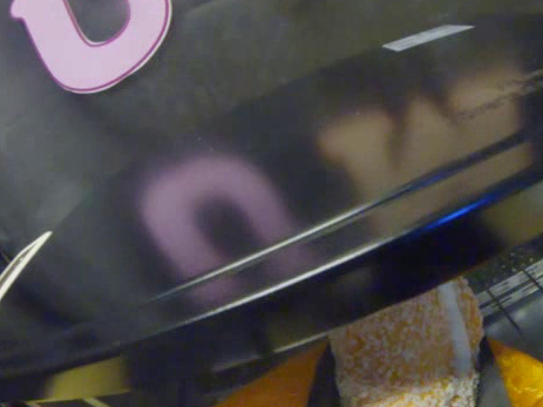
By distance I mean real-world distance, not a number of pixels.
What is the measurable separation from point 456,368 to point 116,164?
0.644 meters

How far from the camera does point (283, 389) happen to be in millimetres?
111

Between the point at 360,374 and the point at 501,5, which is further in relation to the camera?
the point at 501,5

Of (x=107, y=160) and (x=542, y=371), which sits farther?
(x=107, y=160)

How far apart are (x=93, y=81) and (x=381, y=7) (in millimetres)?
473

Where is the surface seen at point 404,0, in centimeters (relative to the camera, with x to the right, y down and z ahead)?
(16.5, -33.9, 46.0)

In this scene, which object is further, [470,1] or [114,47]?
[114,47]

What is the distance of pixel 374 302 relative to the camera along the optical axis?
7.2 centimetres

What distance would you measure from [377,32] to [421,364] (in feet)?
1.723

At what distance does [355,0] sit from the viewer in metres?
0.467

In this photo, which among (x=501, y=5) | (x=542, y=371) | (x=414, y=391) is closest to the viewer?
(x=542, y=371)

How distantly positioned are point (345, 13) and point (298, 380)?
20.85 inches

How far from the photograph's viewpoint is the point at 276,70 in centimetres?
53.7

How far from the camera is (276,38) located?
509 millimetres

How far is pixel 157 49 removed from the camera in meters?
0.530

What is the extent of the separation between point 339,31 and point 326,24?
0.023 m

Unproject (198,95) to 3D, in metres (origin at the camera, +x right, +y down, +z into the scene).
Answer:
(-0.121, -0.183, 0.566)

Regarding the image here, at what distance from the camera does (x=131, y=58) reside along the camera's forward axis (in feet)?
1.772

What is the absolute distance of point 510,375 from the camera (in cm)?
9.0

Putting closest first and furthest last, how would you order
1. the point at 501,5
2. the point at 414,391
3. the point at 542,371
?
the point at 542,371 → the point at 414,391 → the point at 501,5

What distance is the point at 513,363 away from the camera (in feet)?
0.315

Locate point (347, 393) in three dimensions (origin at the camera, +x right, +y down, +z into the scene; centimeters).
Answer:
(2.1, 7.6, 11.8)

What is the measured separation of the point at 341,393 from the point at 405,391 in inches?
0.91
